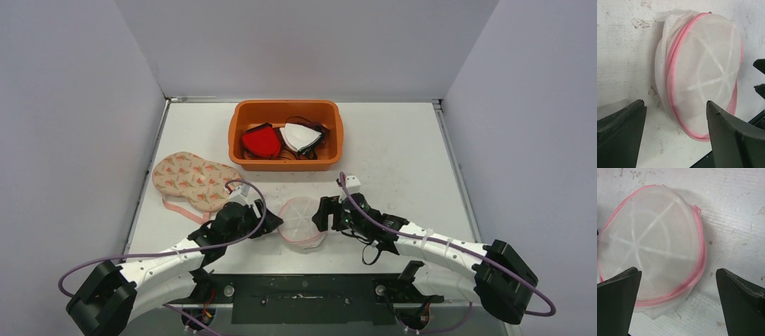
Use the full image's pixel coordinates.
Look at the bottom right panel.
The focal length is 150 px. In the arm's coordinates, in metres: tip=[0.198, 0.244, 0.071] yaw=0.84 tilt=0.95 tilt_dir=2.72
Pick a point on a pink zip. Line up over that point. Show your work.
Pink zip: at (700, 231)
Where the gripper would land: (686, 268)
Error right in the image ≈ 0.014 m
Error up in the image ≈ 0.043 m
Image right, in the arm's axes = (cos(yaw), sin(yaw)) = (cos(0.84), sin(0.84)) = (0.667, 0.745)
Image up, in the arm's axes = (-sin(yaw), cos(yaw)) = (-0.745, 0.667)
Move = error right × image right + error up × image up = 0.014 × (0.667, 0.745) + 0.043 × (-0.745, 0.667) = (-0.023, 0.039) m
Goal = tip + move = (0.198, 0.244) + (-0.023, 0.039) = (0.175, 0.283) m
Length of the move = √((-0.023)² + 0.039²) = 0.045 m
Lined up before moving (within 0.02 m)? 0.045 ≥ 0.02, so no
